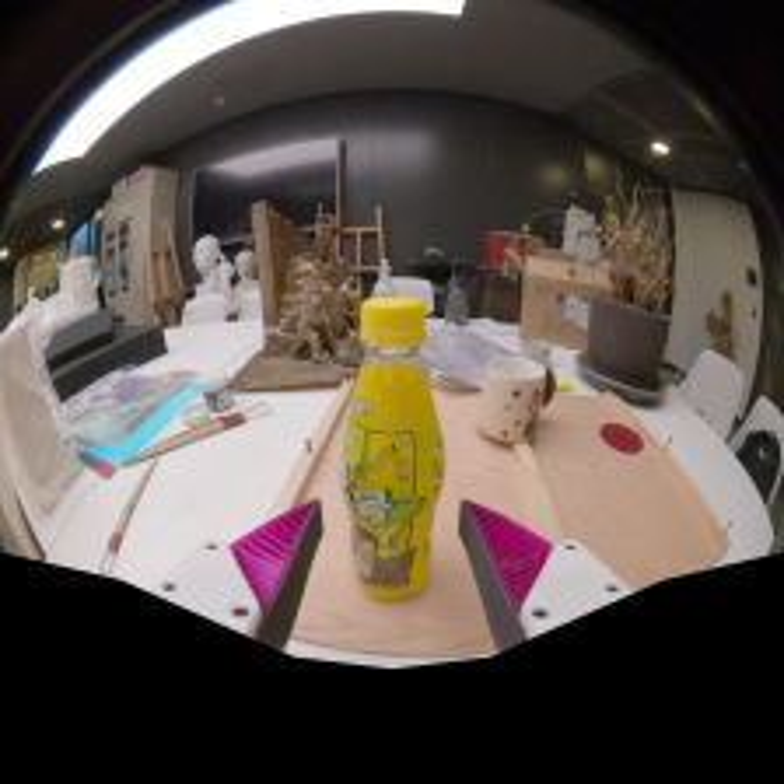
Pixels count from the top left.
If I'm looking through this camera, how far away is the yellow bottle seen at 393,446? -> 14 centimetres
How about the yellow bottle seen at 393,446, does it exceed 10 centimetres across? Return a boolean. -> False
